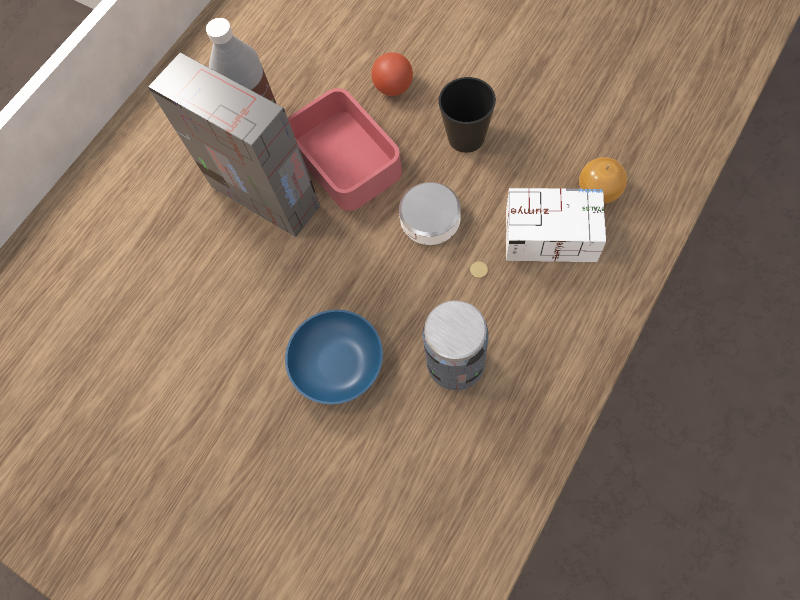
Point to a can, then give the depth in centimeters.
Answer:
(430, 213), 94.5 centimeters

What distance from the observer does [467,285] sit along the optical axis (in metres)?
0.939

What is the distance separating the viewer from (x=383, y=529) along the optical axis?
83.1 centimetres

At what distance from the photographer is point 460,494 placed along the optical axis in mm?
839

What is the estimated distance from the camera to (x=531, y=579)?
1413mm

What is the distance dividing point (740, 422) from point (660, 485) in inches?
8.95

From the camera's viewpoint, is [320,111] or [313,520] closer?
[313,520]

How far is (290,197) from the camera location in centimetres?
91.4

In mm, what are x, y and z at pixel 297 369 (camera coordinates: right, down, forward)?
(-133, 90, 897)

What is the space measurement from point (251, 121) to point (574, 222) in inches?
16.52

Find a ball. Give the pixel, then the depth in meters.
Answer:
[392,74], 1.012 meters

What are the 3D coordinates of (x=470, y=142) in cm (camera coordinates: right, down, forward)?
(10.0, -22.4, 98.6)

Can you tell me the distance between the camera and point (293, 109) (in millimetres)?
1071

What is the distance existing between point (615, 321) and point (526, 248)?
0.150 m

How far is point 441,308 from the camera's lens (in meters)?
0.785

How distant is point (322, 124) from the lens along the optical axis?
1.052m

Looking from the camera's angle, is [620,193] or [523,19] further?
[523,19]

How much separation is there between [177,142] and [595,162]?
62.2 cm

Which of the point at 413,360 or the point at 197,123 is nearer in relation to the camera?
the point at 197,123
